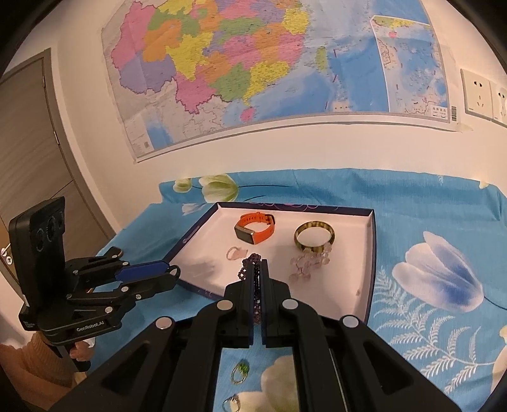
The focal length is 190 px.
Suppose the camera sits at the origin with axes x right, y down, z forward. Where, in millimetres, is the map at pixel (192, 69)? -> [-140, -340, 327]
Determine the 3D coordinates of the orange watch in the camera frame, defined as x right, y down, z forward, and express them in millimetres. -> [-11, 25, 303]
